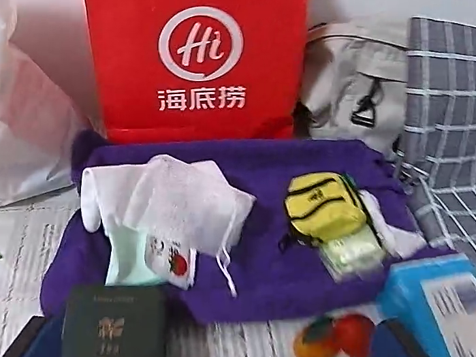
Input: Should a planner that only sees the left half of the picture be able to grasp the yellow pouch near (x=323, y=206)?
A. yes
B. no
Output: B.
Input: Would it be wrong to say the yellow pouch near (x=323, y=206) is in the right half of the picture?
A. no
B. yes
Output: A.
